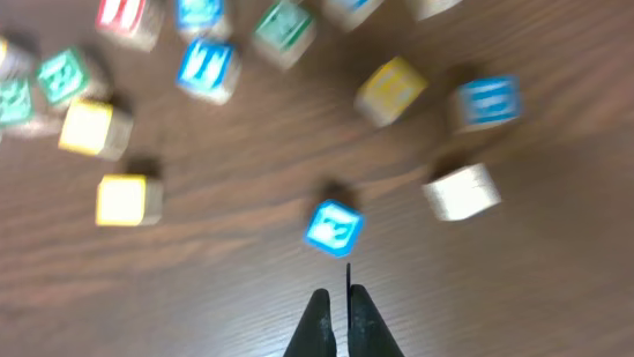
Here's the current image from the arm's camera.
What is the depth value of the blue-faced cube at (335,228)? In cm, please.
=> 25.3
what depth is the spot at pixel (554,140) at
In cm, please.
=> 28.7
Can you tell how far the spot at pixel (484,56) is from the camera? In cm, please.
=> 29.3
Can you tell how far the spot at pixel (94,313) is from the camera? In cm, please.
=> 28.4
